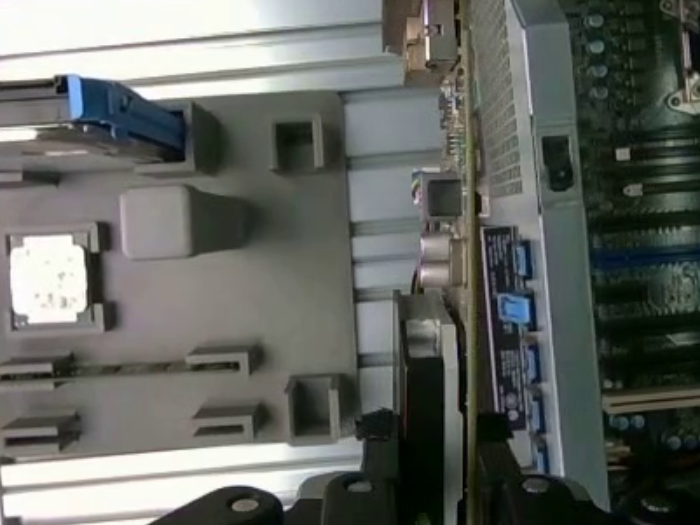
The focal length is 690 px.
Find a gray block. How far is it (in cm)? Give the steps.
Pixel: (166, 220)
Endpoints: (184, 185), (184, 257)
Apparent span = 257 − 185 = 72 px
Real span ≈ 2.8 cm
Depth = focal length × real span ÷ apparent span = 690 × 2.8 ÷ 72 = 26.8 cm
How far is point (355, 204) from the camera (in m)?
0.42
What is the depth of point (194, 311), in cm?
41.3
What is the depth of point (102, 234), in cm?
40.3
